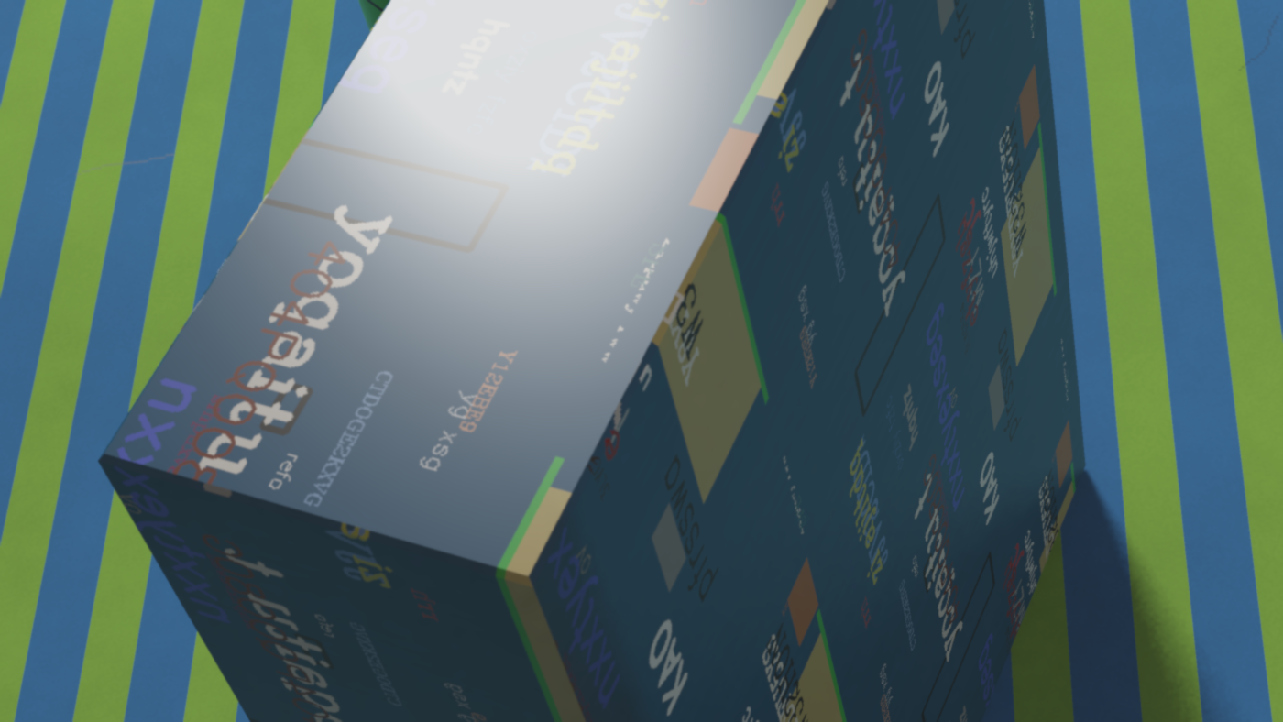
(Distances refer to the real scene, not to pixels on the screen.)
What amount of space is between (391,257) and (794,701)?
0.348 feet

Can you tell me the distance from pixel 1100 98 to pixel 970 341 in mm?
171

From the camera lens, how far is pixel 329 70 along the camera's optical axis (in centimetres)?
65.5

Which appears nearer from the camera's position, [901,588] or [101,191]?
[901,588]

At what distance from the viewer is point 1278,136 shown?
591mm

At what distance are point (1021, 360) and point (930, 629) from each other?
0.051 meters

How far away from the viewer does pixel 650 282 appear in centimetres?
33.3

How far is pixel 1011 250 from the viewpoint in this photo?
0.461 m

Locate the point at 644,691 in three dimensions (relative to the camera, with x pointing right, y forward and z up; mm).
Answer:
(0, 350, -42)

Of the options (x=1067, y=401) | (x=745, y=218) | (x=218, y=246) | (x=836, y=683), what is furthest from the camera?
(x=218, y=246)

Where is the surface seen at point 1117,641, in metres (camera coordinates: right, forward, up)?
(0.091, 0.524, -0.053)

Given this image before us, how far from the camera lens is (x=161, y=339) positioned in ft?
2.011

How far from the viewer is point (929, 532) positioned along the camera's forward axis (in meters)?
0.455

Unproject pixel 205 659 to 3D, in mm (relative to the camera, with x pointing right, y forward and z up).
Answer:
(-89, 559, -61)

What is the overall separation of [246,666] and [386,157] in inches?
2.79

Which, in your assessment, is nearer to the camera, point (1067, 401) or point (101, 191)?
point (1067, 401)

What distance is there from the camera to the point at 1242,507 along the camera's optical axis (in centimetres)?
53.7

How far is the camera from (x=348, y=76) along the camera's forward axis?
1.192 feet

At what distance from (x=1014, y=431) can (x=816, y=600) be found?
0.314 feet

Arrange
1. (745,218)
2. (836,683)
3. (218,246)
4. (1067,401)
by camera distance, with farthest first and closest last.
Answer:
(218,246) > (1067,401) > (836,683) > (745,218)

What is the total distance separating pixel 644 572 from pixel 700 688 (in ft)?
0.114

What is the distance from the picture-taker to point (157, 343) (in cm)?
61.3

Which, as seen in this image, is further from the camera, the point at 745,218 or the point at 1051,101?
the point at 1051,101
